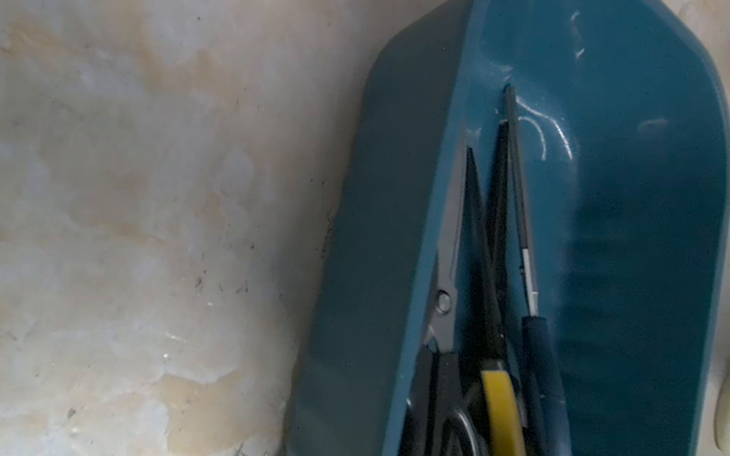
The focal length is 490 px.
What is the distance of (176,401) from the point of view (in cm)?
15.7

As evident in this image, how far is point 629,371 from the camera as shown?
9.56 inches

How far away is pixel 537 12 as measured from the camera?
0.658ft

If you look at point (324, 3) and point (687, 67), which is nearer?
point (324, 3)

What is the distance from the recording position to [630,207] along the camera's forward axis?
259 mm

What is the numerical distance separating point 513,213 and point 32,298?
0.20 metres

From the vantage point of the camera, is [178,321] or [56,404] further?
[178,321]

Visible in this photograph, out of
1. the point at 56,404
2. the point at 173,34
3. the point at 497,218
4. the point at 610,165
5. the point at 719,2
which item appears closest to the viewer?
the point at 56,404

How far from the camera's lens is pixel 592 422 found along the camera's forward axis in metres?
0.25

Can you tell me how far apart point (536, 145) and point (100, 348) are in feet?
0.70

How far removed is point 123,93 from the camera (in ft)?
0.48

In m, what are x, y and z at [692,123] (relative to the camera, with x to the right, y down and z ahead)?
(0.134, -0.041, 0.236)

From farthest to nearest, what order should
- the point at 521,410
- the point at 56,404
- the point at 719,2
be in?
the point at 719,2 > the point at 521,410 > the point at 56,404

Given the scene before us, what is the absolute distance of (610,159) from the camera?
262 millimetres

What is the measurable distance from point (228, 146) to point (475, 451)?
143 mm

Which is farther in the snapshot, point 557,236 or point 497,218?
point 557,236

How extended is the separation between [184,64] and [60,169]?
51 mm

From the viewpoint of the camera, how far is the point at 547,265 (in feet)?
0.88

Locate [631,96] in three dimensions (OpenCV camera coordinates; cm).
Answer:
(11.2, -5.3, 23.8)

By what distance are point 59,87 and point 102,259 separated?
0.165ft

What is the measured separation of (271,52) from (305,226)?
0.06 meters

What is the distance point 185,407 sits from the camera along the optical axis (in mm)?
159

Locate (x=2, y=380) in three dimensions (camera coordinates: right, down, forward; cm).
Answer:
(-10.5, 4.1, 12.6)
